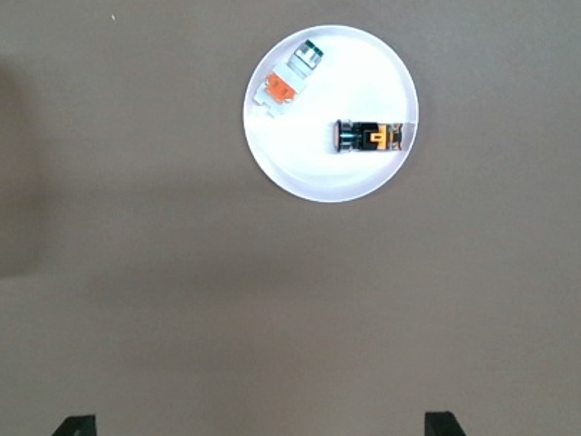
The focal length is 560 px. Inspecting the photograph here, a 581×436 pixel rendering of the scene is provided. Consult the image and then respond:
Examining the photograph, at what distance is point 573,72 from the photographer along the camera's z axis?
576mm

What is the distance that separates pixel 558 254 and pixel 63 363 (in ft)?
1.976

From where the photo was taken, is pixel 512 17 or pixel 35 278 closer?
pixel 512 17

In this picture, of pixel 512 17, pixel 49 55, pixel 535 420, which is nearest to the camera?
pixel 512 17

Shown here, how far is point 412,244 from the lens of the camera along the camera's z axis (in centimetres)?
62.5

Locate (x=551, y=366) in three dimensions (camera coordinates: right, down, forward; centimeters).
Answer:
(30.6, 17.4, 64.1)

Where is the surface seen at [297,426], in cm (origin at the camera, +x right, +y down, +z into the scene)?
(0.9, 25.7, 68.1)

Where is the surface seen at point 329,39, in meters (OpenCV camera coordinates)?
(0.041, -0.187, 0.582)

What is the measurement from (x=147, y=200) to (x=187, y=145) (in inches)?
3.13

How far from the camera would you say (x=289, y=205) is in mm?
628

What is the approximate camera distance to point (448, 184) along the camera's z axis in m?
0.609

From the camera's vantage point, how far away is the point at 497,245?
2.028 ft

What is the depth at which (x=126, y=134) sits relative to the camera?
2.052 feet

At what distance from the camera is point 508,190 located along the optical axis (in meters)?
0.605

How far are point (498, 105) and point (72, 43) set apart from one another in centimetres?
46.7

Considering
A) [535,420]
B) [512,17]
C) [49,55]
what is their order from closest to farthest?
[512,17]
[49,55]
[535,420]

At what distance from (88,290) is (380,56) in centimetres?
43.2

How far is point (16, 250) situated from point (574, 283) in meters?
0.650

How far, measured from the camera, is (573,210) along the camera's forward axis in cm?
60.4

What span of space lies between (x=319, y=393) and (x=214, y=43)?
42.3cm

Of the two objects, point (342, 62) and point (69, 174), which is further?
point (69, 174)

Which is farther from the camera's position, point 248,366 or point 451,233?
point 248,366

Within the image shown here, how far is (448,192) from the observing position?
24.05 inches
